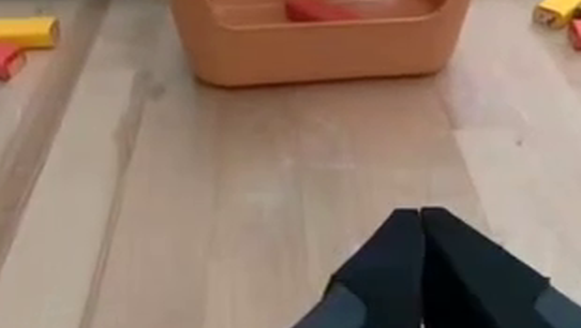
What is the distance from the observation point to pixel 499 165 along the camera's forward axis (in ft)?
1.088

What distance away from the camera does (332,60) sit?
14.83 inches

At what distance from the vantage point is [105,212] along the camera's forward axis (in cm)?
32.2

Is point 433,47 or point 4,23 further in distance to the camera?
point 4,23

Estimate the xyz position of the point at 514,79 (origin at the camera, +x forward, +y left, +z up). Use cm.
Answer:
(39.5, -15.2, 5.7)

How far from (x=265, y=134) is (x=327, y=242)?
0.092 meters

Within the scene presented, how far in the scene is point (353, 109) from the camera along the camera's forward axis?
37.7cm

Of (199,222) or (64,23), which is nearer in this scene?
(199,222)

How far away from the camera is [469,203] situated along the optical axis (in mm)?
312

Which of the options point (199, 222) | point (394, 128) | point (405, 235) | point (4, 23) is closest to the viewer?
point (405, 235)

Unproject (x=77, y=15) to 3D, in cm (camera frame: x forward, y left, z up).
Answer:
(48.2, 16.2, 11.5)

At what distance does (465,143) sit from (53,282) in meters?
0.226

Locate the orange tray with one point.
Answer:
(313, 17)

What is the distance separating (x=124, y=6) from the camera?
491 mm

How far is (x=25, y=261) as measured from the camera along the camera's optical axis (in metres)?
0.300

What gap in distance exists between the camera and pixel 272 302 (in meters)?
0.274

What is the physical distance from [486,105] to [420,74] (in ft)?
0.160

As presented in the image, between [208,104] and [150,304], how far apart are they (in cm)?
14.8
